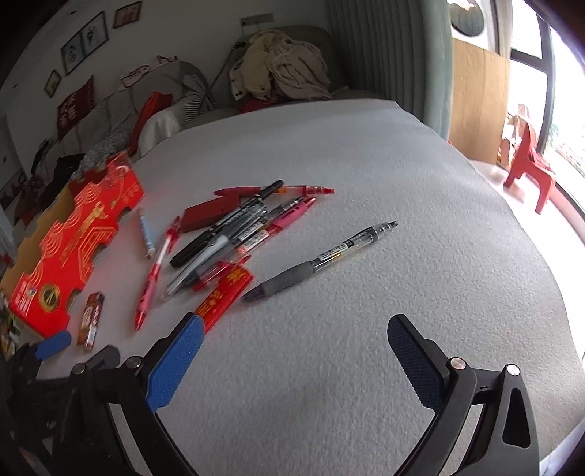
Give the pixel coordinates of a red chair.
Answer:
[530, 172]

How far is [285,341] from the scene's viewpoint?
0.449ft

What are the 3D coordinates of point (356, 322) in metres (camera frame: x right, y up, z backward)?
(0.040, -0.047, -0.138)

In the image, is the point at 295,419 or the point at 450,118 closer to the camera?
the point at 295,419

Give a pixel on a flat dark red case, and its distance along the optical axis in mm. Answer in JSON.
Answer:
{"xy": [210, 216], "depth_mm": 221}

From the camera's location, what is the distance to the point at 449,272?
0.485ft

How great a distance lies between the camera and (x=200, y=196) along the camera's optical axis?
275mm

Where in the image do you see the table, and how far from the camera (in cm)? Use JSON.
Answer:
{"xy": [366, 165], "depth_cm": 26.6}

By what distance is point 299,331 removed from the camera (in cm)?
14.1

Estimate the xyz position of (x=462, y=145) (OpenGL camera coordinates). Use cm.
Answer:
(130.2, 81.4, -123.8)

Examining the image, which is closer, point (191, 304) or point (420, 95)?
point (191, 304)

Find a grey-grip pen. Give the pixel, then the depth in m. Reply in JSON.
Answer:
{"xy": [318, 260], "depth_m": 0.166}

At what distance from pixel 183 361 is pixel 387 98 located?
1.13 m

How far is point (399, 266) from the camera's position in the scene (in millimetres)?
161

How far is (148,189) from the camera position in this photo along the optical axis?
1.109 feet

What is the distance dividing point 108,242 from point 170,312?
0.20m

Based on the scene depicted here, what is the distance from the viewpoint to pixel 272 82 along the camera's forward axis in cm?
95.5

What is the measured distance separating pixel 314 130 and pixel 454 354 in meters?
0.40

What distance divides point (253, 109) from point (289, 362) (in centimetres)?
127.2

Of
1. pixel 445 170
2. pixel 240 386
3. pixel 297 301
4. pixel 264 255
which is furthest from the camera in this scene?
pixel 445 170

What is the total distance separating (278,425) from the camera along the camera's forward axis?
0.10 meters

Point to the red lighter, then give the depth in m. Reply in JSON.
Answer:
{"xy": [225, 297], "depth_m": 0.156}
